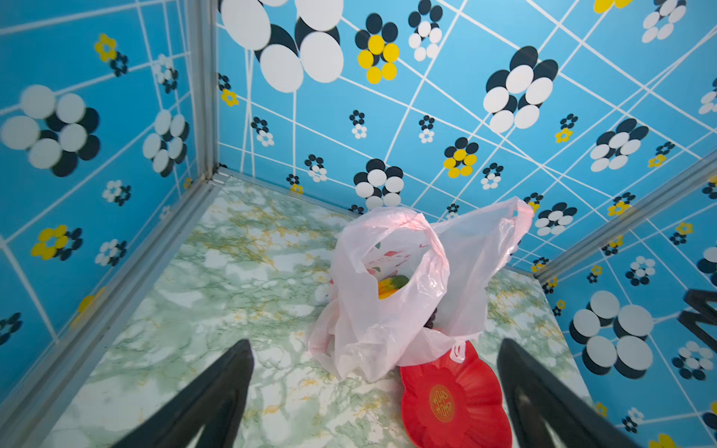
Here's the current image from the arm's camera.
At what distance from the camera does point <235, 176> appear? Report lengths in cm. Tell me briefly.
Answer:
It's roughly 71.1 cm from the lens.
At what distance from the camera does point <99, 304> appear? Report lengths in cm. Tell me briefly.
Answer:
It's roughly 44.0 cm from the lens.
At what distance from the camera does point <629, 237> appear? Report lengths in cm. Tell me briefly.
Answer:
It's roughly 76.8 cm from the lens.
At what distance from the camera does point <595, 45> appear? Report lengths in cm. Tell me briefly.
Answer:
It's roughly 50.3 cm from the lens.
